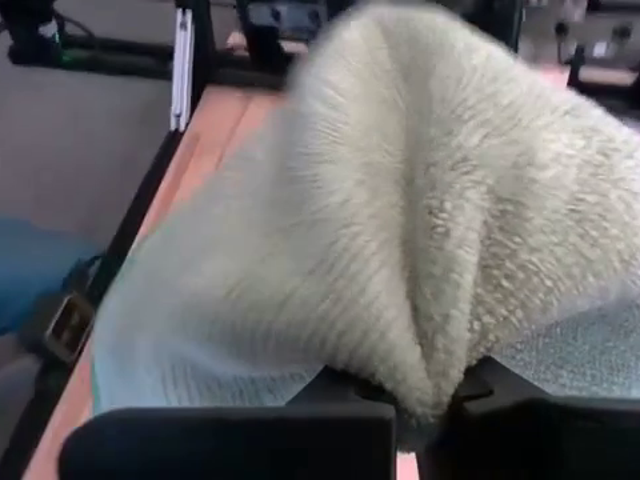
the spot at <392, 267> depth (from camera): 7.8cm
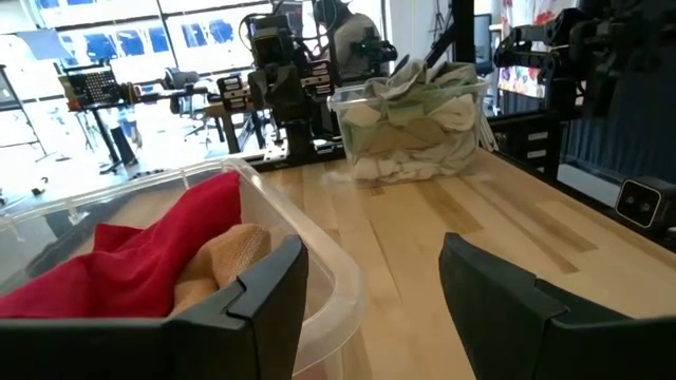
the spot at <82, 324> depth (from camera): 3.6cm
